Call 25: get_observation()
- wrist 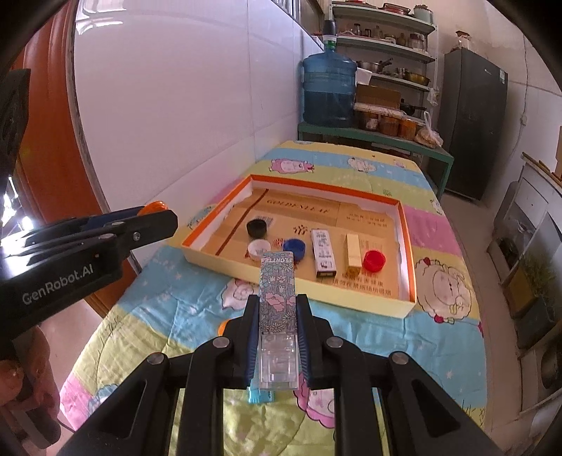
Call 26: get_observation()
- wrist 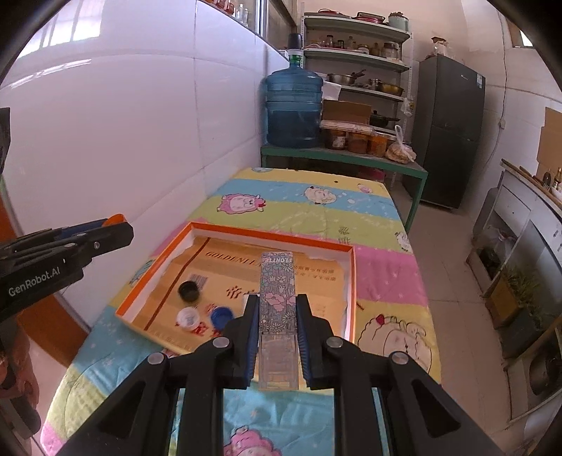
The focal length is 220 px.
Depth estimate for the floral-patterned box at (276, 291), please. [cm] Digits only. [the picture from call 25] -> 11.6
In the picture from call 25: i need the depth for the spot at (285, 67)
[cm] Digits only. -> 62.2
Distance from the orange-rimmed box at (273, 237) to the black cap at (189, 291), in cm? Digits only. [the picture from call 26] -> 16.5
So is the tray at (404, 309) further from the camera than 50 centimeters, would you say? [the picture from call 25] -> no
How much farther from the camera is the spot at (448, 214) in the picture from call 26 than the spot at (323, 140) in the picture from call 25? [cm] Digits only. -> 58.8
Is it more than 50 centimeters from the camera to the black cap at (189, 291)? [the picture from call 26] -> no
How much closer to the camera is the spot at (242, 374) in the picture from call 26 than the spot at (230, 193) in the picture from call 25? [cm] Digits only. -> 30.2
